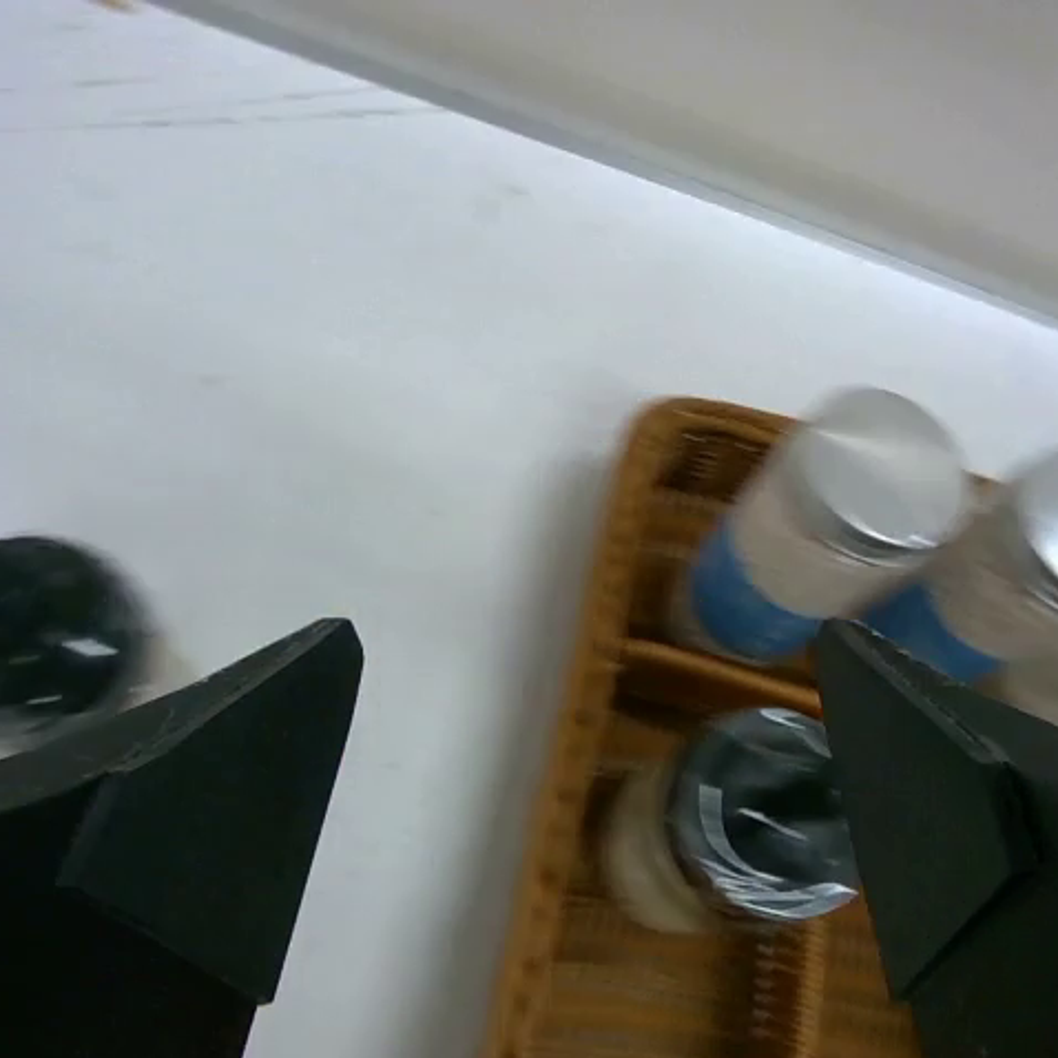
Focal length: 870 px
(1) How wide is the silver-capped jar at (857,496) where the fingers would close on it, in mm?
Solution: 61 mm.
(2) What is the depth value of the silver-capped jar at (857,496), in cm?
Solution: 25.9 cm.
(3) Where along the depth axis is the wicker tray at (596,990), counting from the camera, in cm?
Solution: 32.1 cm.
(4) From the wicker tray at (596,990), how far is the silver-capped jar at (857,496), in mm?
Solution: 207 mm.
